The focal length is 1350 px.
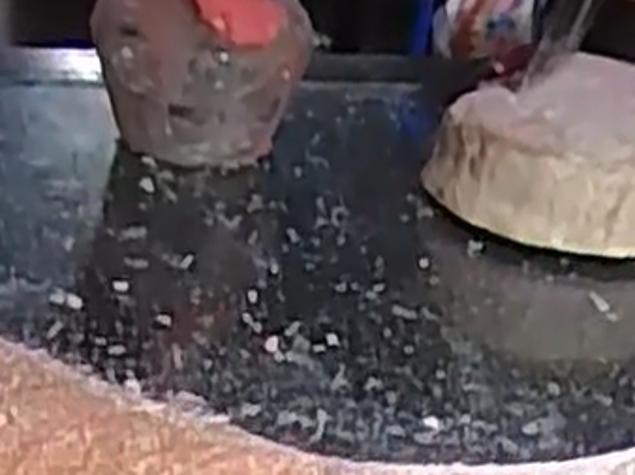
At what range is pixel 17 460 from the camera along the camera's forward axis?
21.2cm

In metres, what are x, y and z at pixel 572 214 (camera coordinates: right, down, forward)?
(0.078, -0.007, 0.423)

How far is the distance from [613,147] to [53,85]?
21.1 centimetres

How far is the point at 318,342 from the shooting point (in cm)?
38.3

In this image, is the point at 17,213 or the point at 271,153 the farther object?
the point at 271,153

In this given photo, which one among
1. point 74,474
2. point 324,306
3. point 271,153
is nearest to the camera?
point 74,474

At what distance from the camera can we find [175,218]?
440 mm

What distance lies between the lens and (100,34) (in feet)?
1.507

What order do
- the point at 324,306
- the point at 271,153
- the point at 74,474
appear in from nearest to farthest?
the point at 74,474, the point at 324,306, the point at 271,153

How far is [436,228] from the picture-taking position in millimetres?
441

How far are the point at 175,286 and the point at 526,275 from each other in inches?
4.43

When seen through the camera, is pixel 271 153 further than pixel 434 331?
Yes

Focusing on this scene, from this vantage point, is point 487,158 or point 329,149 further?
point 329,149

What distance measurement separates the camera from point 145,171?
45.2 cm

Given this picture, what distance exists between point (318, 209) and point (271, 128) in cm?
3.9

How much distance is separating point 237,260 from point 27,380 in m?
0.195

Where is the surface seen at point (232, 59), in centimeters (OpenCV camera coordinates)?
(-2.7, -5.7, 42.9)

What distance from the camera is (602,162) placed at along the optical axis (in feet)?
1.367

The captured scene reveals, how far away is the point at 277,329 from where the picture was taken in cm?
38.4

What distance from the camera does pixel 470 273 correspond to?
1.408 ft

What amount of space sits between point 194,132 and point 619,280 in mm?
147

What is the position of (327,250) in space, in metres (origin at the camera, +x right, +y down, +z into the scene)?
(0.003, 0.004, 0.425)

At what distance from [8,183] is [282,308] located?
0.109 metres
